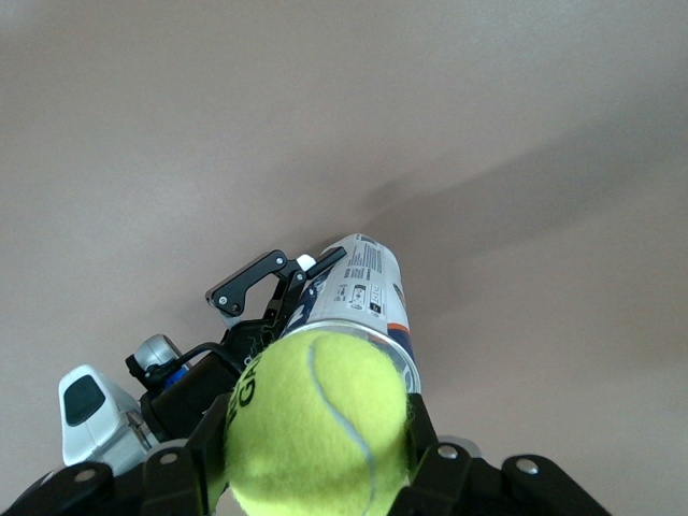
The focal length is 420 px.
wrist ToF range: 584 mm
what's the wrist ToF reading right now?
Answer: The wrist ToF reads 584 mm.
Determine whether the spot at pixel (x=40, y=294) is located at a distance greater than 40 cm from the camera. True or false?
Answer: True
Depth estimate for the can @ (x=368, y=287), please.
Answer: 24.4 cm
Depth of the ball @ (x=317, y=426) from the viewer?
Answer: 11.8 cm
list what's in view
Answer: tennis ball, can, robot gripper parts, plain pale surface
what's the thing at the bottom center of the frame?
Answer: a tennis ball
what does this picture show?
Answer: A yellow-green tennis ball between black gripper fingers, with a printed can and another black and white gripper or arm behind it against a plain greyish surface.
